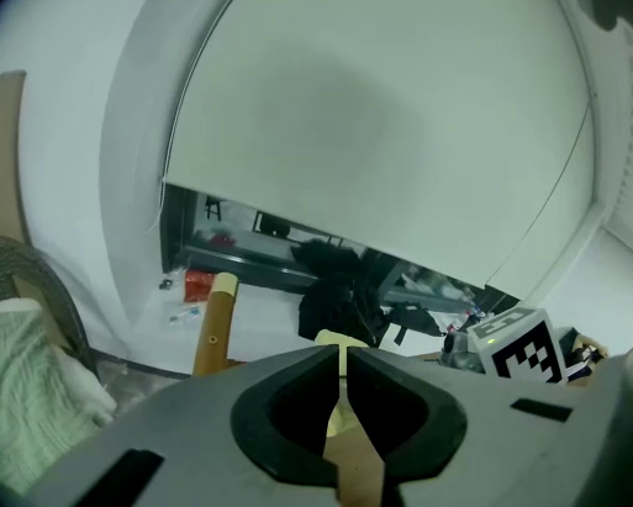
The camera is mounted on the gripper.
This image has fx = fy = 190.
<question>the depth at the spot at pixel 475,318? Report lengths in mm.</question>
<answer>956 millimetres</answer>
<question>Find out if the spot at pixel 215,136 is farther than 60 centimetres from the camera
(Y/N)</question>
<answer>N</answer>
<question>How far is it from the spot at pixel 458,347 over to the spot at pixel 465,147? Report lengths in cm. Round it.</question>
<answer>66 centimetres</answer>
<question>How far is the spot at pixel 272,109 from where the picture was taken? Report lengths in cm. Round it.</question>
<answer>37 centimetres</answer>
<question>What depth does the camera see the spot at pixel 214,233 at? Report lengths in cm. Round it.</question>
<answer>92 centimetres</answer>
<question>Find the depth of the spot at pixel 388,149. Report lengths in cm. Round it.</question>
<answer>45 centimetres</answer>
